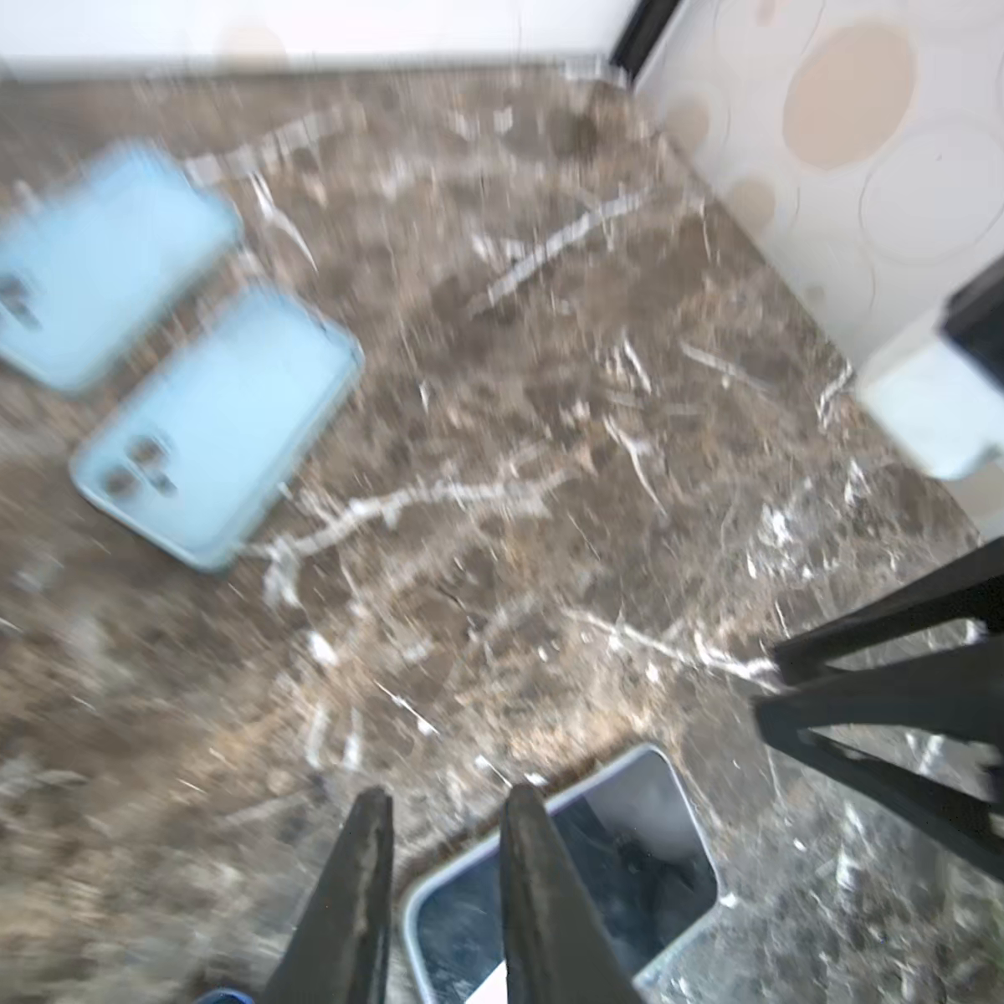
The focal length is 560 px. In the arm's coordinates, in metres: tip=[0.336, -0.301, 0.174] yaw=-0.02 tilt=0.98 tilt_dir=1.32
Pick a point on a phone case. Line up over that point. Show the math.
Phone case: pixel (58, 287)
Where the gripper would land: (310, 821)
Error right in the image: about -0.150 m
Error up in the image: about 0.224 m
Image right, in the arm's axes = (cos(yaw), sin(yaw)) = (cos(-0.02), sin(-0.02)) = (1.000, -0.020)
Image up, in the arm's axes = (-sin(yaw), cos(yaw)) = (0.020, 1.000)
Move = error right * image right + error up * image up = -0.150 * (1.000, -0.020) + 0.224 * (0.020, 1.000) = (-0.146, 0.227) m
New position = tip + move = (0.336, -0.301) + (-0.146, 0.227) = (0.190, -0.074) m
Length of the move = sqrt((-0.146)^2 + 0.227^2) = 0.270 m
Lined up to begin with (within 0.02 m)? 0.270 >= 0.02, so no
